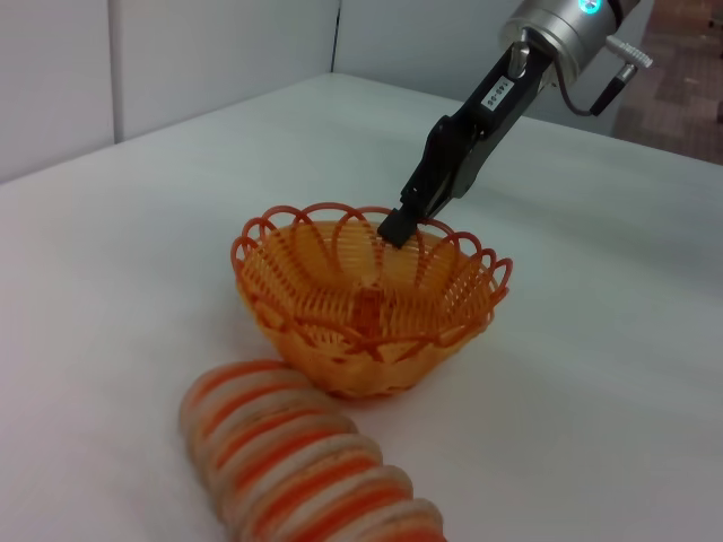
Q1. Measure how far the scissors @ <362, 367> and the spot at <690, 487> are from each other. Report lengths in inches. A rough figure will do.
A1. I can't see the scissors here.

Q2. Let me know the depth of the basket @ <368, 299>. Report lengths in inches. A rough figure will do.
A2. Around 16 in

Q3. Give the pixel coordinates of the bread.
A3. <305, 470>

